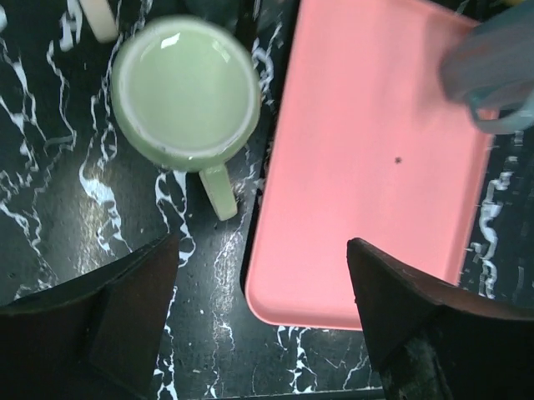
Would a sideways shift to the camera's left take the gripper away from or toward the pale green mug?

toward

In the camera view, is neither 'the gripper is right of the pale green mug' nor 'the pale green mug is left of the gripper' false?

yes

